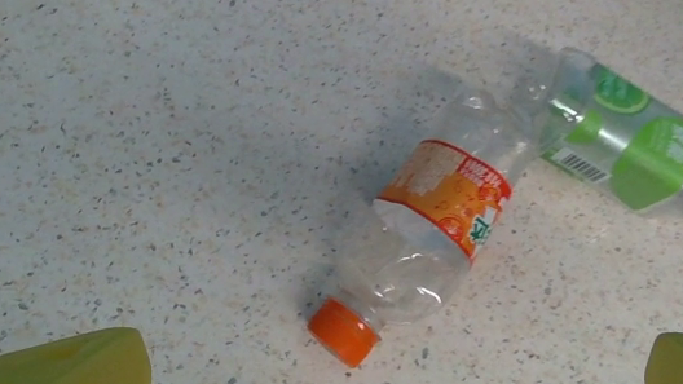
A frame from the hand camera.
1. Which side of the orange-label bottle at column 445, row 185 would I tap, right or left as seen in the image, to move it closer to the orange cap at column 335, row 325?
right
2. If the orange cap at column 335, row 325 is going to bump into the orange-label bottle at column 445, row 185 by moving sideways, it has to move which way in the picture, right or left?
right
